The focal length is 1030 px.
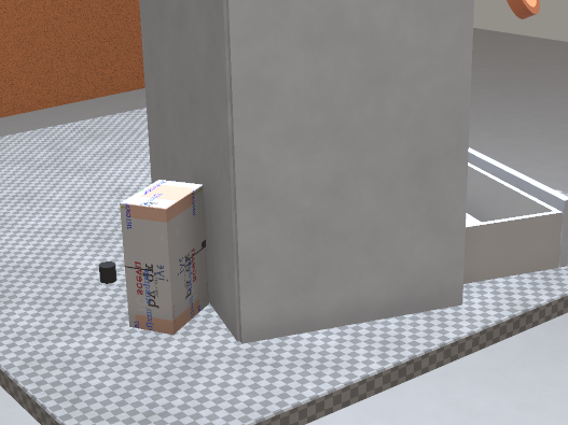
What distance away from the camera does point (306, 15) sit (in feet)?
3.736

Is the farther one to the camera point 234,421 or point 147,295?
point 147,295

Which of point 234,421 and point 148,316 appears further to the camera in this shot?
point 148,316

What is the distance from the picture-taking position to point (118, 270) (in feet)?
4.800

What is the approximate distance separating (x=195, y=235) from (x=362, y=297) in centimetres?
22.1

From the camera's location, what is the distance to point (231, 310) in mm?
1254

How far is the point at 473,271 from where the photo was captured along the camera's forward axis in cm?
135.6

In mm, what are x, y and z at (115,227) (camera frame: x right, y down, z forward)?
(-267, 24, 1628)

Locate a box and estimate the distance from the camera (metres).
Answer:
(165, 255), 1.233 metres

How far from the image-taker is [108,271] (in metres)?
1.413

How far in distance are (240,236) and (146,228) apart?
0.121m

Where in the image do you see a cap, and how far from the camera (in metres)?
(108, 272), 1.414 metres

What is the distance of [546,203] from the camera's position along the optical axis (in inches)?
55.38

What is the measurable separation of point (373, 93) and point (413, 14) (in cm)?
9.9

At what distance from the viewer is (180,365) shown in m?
1.194

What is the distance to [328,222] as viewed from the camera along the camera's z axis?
1.230m

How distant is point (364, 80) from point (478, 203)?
447mm

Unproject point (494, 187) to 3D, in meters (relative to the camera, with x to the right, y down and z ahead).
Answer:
(0.303, -0.036, 1.514)
